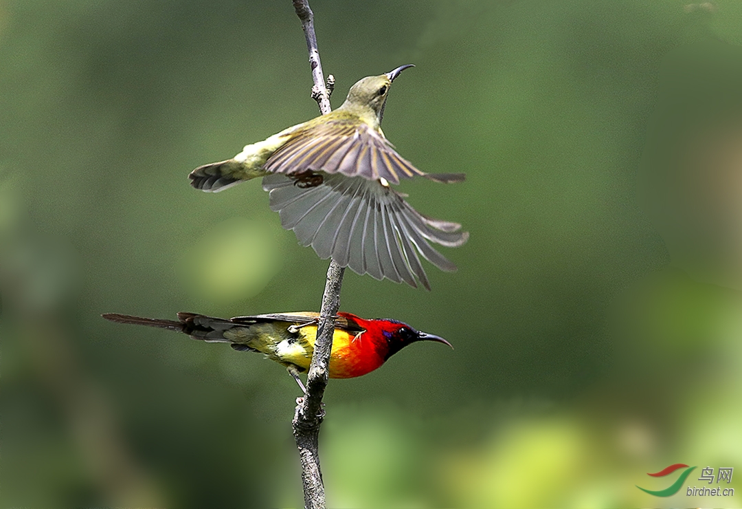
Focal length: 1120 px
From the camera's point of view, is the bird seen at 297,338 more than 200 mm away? yes
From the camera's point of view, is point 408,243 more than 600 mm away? no
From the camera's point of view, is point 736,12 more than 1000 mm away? no
